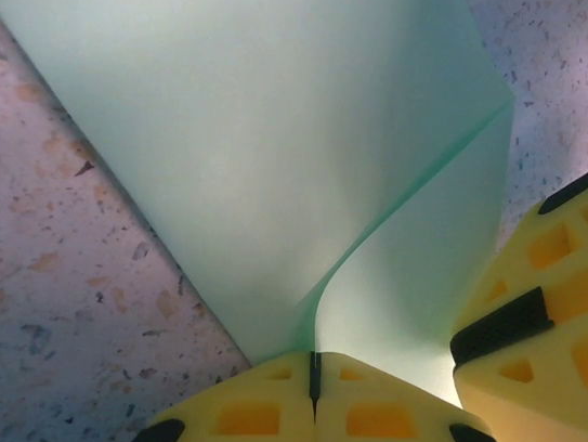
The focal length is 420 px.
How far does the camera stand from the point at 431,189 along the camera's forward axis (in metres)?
0.107

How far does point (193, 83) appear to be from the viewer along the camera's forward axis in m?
0.079

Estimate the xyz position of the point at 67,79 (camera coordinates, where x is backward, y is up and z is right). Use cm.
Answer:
(-7.0, 2.3, -3.7)

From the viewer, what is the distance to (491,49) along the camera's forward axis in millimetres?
113

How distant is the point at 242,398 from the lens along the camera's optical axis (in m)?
0.071

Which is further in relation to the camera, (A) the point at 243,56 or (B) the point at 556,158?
(B) the point at 556,158

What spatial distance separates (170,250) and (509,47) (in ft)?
0.350

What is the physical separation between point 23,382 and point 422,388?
0.295ft

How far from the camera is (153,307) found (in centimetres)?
7.9

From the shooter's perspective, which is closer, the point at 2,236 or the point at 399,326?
the point at 2,236

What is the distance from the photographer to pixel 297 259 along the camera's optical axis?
0.091 metres

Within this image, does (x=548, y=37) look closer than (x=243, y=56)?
No

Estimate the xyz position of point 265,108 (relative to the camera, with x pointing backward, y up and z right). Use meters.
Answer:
(-0.086, 0.023, -0.006)

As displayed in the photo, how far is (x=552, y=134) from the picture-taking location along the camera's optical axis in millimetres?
128

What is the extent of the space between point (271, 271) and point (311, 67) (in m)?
0.044

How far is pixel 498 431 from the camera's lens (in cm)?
7.3

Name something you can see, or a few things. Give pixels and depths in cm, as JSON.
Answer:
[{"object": "mint-green paper", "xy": [269, 124], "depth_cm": 8.6}]
